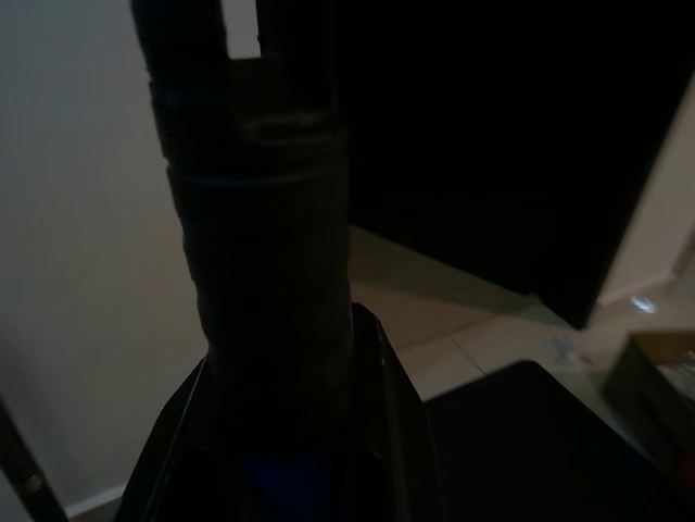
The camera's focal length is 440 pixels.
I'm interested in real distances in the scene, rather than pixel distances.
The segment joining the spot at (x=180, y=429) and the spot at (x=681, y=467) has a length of 96.7 cm.
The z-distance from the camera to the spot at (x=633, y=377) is 82.8 cm.
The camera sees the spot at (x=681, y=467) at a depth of 74.4 cm.
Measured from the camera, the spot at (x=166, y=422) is 6.9 cm away.
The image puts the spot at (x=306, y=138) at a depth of 6.4 cm.
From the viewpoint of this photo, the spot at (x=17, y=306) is 45.4 cm away.
